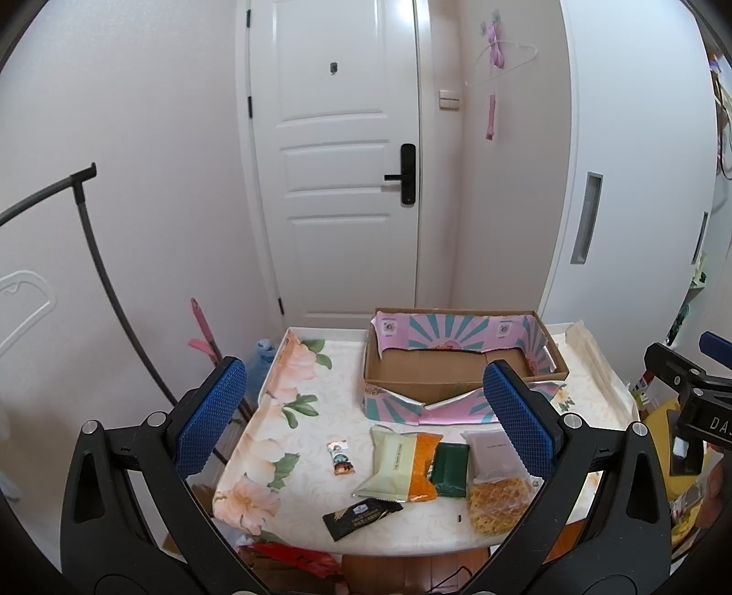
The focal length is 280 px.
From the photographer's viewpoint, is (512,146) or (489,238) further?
(489,238)

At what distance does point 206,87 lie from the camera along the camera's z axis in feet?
2.524

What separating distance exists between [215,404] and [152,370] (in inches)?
18.33

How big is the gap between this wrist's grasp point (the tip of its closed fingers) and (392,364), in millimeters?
405

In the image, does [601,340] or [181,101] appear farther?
[181,101]

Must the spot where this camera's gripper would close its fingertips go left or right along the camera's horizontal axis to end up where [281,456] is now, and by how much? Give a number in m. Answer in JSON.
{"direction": "left", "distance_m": 0.129}

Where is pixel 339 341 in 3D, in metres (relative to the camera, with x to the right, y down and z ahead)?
(-0.055, 0.127, 0.570)

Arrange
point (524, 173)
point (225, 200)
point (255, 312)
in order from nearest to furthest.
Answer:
1. point (524, 173)
2. point (225, 200)
3. point (255, 312)

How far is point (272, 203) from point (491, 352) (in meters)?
1.145

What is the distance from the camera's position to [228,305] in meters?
1.104

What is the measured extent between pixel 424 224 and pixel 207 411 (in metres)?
1.281

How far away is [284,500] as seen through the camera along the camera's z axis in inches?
11.25

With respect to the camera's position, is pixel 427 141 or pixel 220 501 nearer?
pixel 220 501

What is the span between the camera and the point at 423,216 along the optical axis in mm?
1259

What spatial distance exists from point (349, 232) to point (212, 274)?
653 millimetres

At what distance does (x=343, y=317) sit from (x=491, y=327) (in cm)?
115.0

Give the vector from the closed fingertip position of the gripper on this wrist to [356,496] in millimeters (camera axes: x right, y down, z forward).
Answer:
(-14, 257, 166)

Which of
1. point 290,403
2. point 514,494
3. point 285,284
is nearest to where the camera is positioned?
point 514,494

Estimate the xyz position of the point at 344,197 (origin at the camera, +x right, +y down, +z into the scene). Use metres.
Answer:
(-0.100, -0.370, 1.239)

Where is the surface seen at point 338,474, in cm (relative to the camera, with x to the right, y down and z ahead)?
(-4.0, 27.6, 32.7)

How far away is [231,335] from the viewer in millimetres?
1129

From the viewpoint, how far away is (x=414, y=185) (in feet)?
3.864

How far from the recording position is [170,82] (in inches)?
22.69

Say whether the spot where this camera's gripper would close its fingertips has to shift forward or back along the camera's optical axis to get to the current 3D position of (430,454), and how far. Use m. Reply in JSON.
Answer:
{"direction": "forward", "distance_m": 0.184}

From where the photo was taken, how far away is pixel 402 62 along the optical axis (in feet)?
3.005

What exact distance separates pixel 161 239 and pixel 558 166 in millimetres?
1048

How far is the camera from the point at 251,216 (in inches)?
50.37
